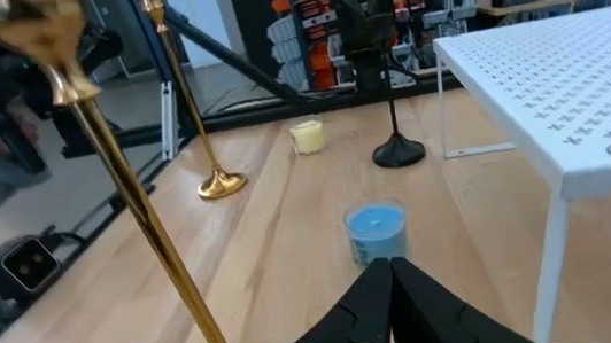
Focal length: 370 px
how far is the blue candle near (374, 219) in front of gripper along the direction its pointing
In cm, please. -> The blue candle near (374, 219) is 19.4cm ahead.
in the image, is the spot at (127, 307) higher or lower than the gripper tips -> The spot at (127, 307) is lower in the image.
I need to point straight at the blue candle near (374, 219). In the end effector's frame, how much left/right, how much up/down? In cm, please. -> Go 0.9cm right and 6.2cm down.
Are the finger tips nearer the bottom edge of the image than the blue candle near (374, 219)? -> Yes.
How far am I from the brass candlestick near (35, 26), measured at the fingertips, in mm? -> 105mm in a straight line.
